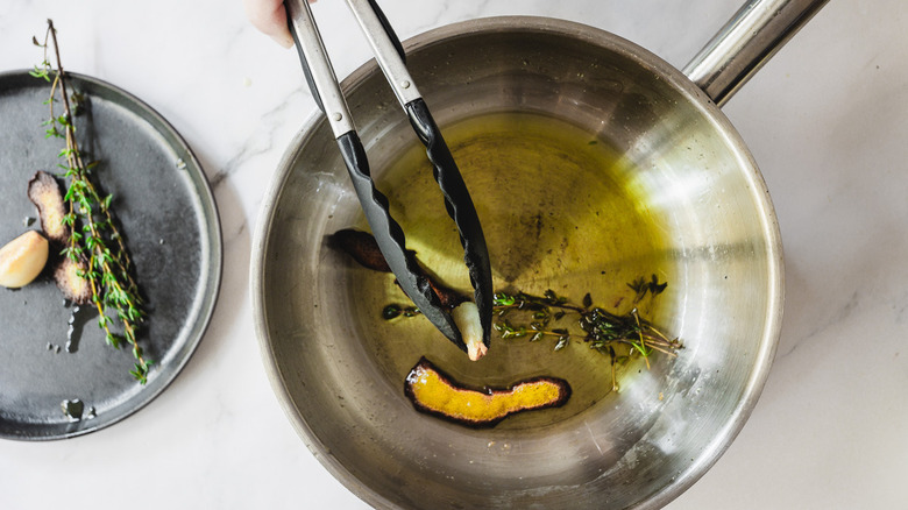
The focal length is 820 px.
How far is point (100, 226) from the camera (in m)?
0.382
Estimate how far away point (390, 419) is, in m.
0.372
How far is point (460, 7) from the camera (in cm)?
38.2
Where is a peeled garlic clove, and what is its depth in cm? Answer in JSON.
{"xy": [470, 328], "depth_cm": 33.8}
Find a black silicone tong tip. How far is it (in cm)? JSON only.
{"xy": [456, 209], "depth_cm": 29.2}
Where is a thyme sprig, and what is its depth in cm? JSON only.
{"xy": [93, 219], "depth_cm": 38.6}
